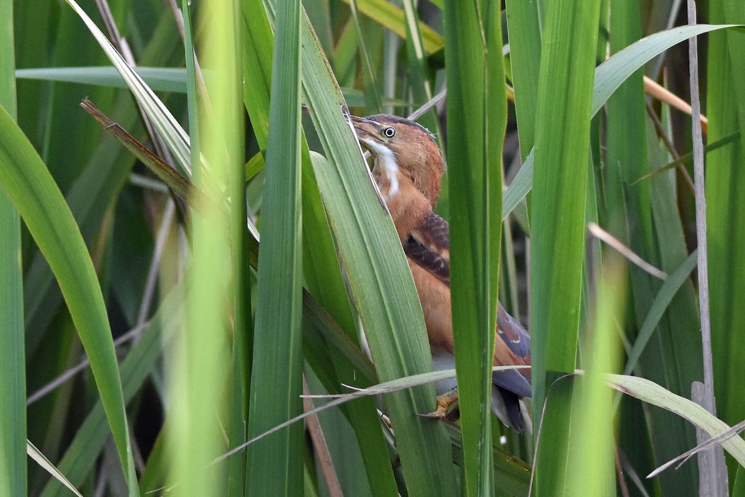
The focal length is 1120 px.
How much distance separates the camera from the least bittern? 27.6 in.
